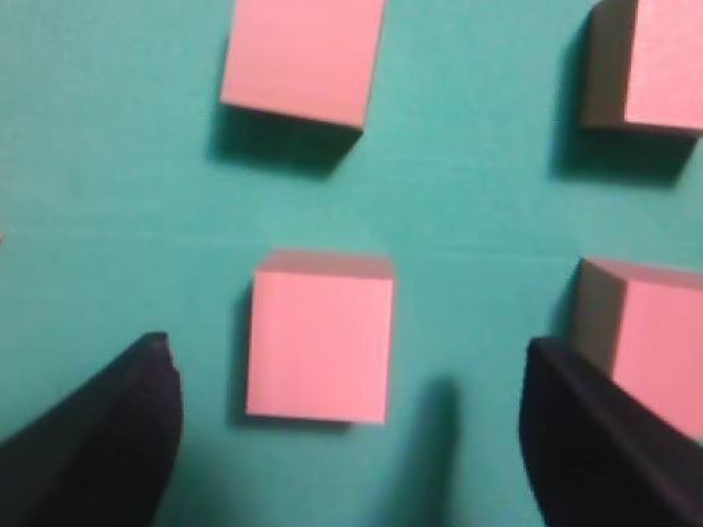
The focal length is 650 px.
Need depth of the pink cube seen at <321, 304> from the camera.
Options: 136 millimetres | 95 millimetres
136 millimetres
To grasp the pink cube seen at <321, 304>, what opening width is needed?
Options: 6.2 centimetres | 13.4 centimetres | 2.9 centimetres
2.9 centimetres
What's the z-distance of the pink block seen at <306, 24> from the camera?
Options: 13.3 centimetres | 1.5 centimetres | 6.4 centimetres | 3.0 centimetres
13.3 centimetres
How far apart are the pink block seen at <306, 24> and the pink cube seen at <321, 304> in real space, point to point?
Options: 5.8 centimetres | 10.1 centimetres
5.8 centimetres
